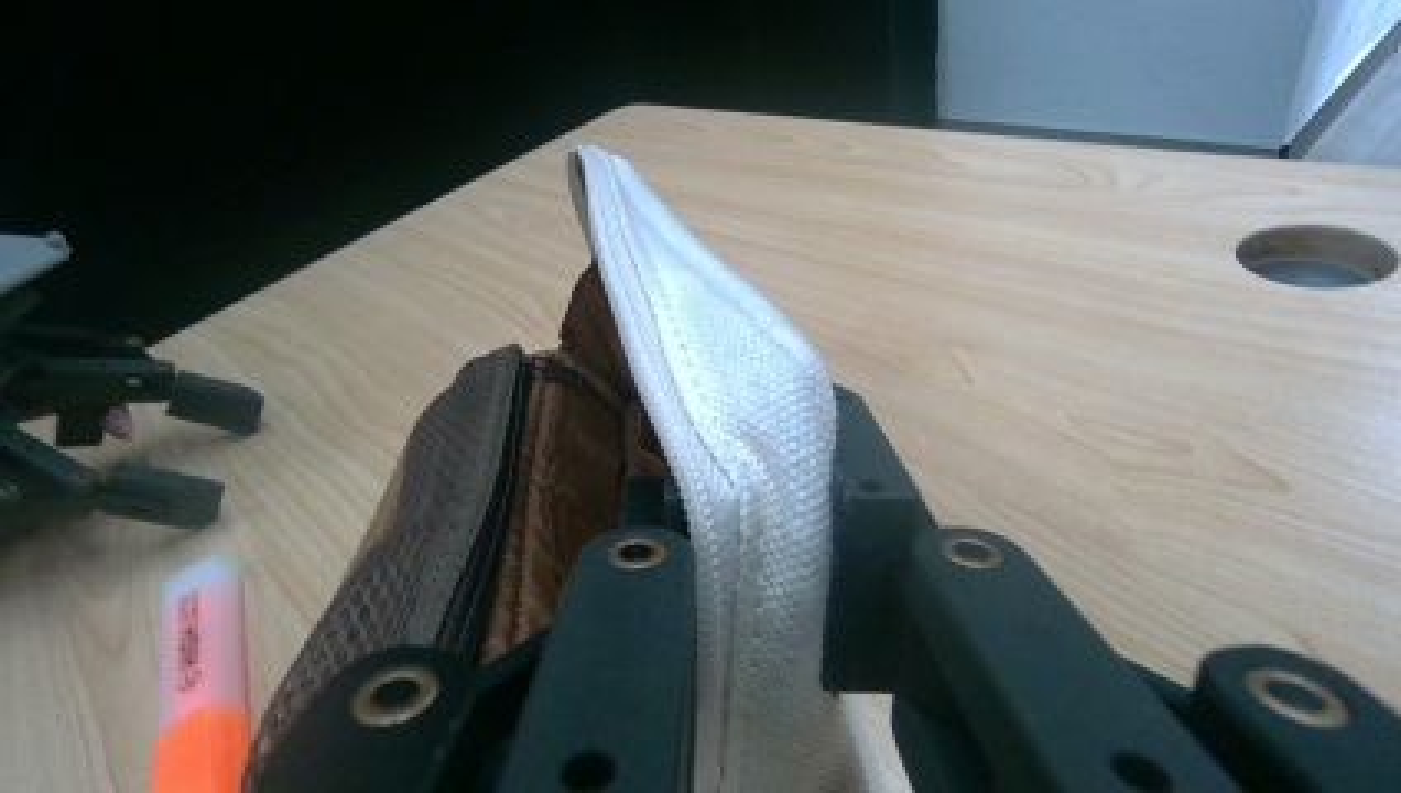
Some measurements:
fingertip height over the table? about 108 mm
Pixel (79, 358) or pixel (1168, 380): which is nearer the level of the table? pixel (1168, 380)
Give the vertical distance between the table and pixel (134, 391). about 42 mm
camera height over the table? about 184 mm
